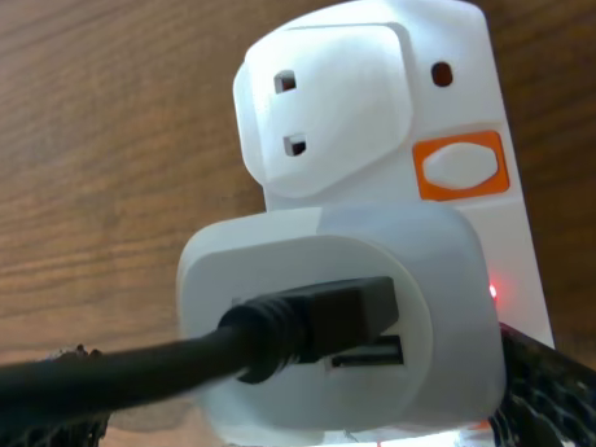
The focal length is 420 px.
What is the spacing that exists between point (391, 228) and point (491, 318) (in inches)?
0.95

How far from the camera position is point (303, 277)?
0.084 meters

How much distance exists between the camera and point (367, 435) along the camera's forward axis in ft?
0.265

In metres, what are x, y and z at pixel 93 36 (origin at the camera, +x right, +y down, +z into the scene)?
(-0.094, -0.086, 0.185)

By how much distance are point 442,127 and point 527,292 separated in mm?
45

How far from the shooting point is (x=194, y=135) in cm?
16.6

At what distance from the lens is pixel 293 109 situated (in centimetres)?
11.7

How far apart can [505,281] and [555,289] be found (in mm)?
28

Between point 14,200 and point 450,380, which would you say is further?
point 14,200

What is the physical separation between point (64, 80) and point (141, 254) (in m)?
0.095

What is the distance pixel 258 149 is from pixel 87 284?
115 mm

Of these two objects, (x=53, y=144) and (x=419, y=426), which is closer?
(x=419, y=426)

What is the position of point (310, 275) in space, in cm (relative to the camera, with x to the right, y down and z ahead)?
(0.2, 1.0, 8.4)

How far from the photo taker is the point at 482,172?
4.18 inches

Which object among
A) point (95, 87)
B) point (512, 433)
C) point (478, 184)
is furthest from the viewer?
point (95, 87)

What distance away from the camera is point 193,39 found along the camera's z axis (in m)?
0.167

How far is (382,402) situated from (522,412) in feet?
0.074

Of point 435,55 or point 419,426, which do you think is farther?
point 435,55

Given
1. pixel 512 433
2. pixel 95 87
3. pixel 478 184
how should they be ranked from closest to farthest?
pixel 512 433, pixel 478 184, pixel 95 87

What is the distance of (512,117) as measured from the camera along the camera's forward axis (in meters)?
0.127

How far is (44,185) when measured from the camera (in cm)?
19.3

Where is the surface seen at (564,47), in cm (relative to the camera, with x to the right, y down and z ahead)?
(7.6, -5.0, 12.4)

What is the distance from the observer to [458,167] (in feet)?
0.350
